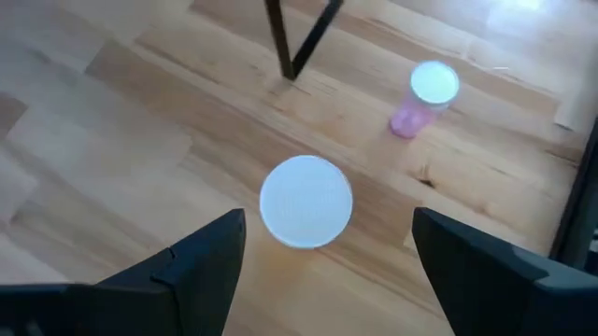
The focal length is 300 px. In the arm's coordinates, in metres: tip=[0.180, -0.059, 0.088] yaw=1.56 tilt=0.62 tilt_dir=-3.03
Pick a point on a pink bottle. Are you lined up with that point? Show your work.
Pink bottle: at (428, 98)
Spot straight below the gripper: (332, 226)
Error right in the picture ≈ 0.053 m
Error up in the picture ≈ 0.071 m
Picture right, in the arm's axes = (cos(yaw), sin(yaw)) = (cos(1.56), sin(1.56)) = (0.011, 1.000)
Picture up, in the arm's axes = (-sin(yaw), cos(yaw)) = (-1.000, 0.011)
Move = error right * picture right + error up * picture up = 0.053 * (0.011, 1.000) + 0.071 * (-1.000, 0.011) = (-0.070, 0.054) m
Target = tip + move = (0.180, -0.059) + (-0.070, 0.054) = (0.110, -0.005) m
Distance to move = sqrt((-0.070)^2 + 0.054^2) = 0.088 m
Lined up (within 0.02 m)? 0.088 >= 0.02, so no
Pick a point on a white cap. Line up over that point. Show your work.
White cap: at (306, 196)
Spot straight below the gripper: (332, 226)
Error right in the picture ≈ -0.012 m
Error up in the picture ≈ 0.014 m
Picture right, in the arm's axes = (cos(yaw), sin(yaw)) = (cos(1.56), sin(1.56)) = (0.011, 1.000)
Picture up, in the arm's axes = (-sin(yaw), cos(yaw)) = (-1.000, 0.011)
Move = error right * picture right + error up * picture up = -0.012 * (0.011, 1.000) + 0.014 * (-1.000, 0.011) = (-0.014, -0.012) m
Target = tip + move = (0.180, -0.059) + (-0.014, -0.012) = (0.166, -0.071) m
Distance to move = sqrt((-0.014)^2 + (-0.012)^2) = 0.018 m
Already lined up (within 0.02 m)? 0.018 < 0.02, so yes
